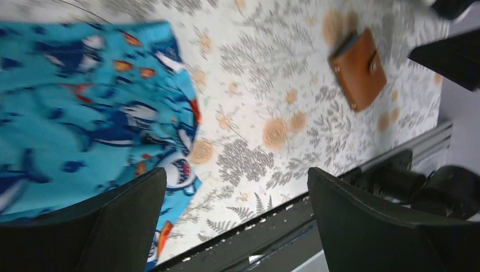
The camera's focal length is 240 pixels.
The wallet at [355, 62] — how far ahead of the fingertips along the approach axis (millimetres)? ~226 millimetres.
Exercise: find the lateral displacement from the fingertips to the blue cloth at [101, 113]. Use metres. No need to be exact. Left 0.09 metres.
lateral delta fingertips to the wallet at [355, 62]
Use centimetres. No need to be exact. Right 17 centimetres.
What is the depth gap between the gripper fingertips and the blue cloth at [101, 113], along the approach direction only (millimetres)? ~38 millimetres.
